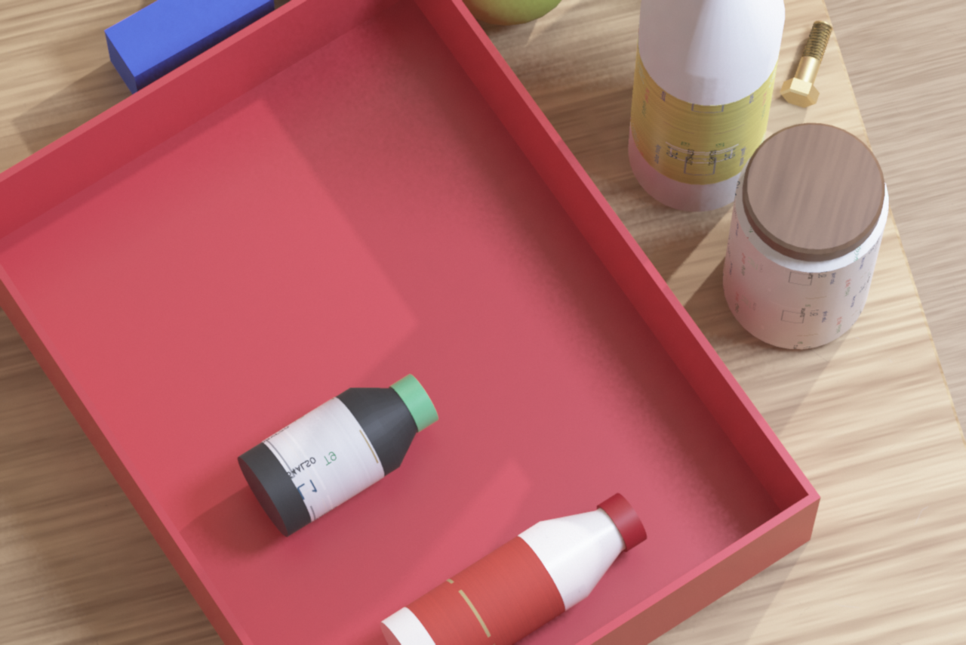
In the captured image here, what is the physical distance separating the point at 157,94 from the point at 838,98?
391mm

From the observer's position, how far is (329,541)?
2303 mm

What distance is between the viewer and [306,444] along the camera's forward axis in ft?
7.44

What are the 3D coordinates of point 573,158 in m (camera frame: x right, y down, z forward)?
(0.050, -0.090, 2.305)

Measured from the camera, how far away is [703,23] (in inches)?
85.61

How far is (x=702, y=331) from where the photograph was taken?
2.35 m

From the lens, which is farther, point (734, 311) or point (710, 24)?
point (734, 311)

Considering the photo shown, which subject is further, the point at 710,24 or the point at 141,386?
the point at 141,386

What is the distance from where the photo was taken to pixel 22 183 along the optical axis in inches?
91.29

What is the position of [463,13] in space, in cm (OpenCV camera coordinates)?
(-1.1, -17.1, 233.6)

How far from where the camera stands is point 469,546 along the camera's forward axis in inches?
90.63

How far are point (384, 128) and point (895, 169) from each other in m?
0.91

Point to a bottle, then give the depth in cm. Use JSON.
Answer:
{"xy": [335, 451], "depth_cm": 226.8}

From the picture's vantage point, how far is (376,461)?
2276 mm

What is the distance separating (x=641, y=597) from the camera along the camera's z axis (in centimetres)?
229.2

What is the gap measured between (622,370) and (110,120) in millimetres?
315

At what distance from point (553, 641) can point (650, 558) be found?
2.80 inches
